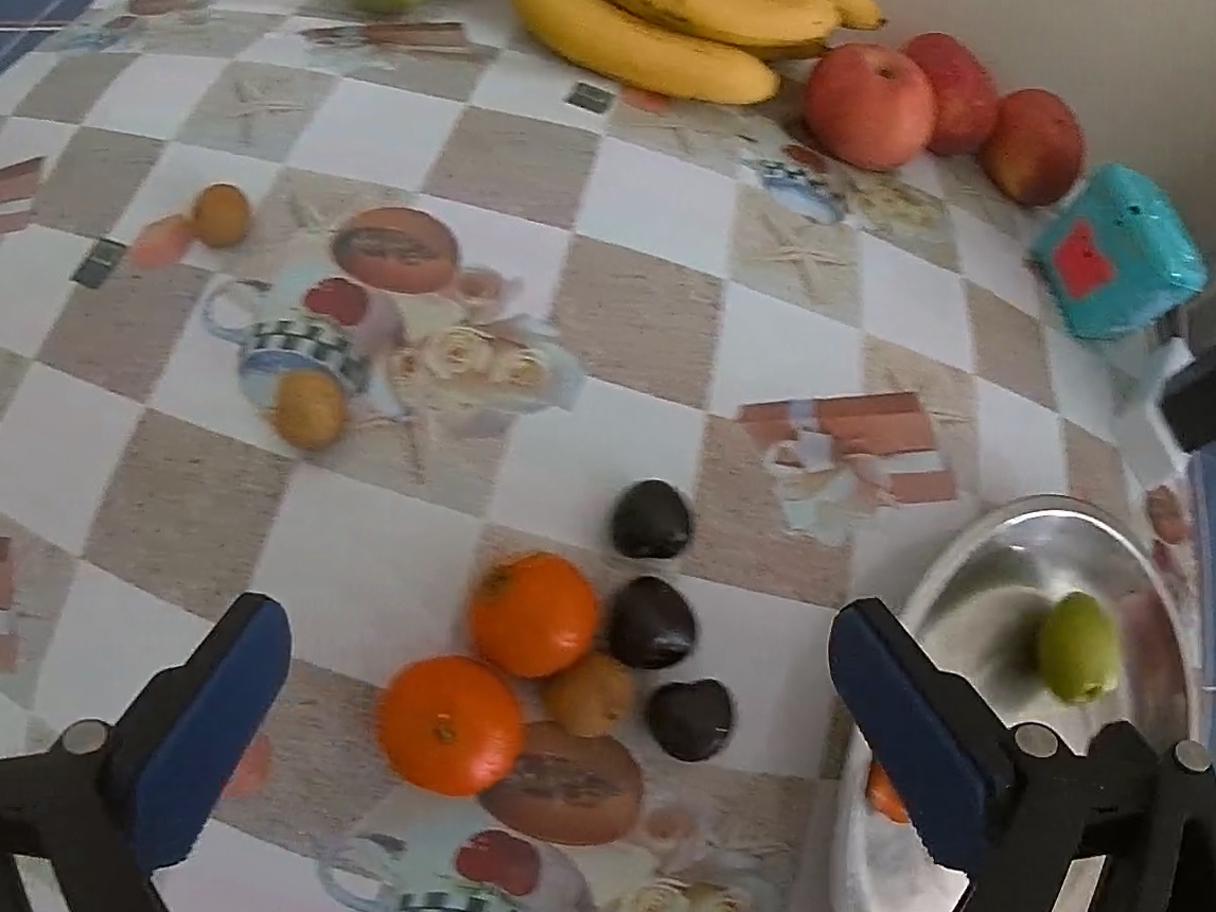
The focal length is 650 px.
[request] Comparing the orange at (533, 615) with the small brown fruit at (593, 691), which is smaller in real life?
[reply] The small brown fruit
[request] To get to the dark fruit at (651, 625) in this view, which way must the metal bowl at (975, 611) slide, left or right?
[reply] Left
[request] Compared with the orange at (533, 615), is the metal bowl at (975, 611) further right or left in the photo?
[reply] Right
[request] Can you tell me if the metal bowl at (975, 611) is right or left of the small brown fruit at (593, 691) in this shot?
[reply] Right
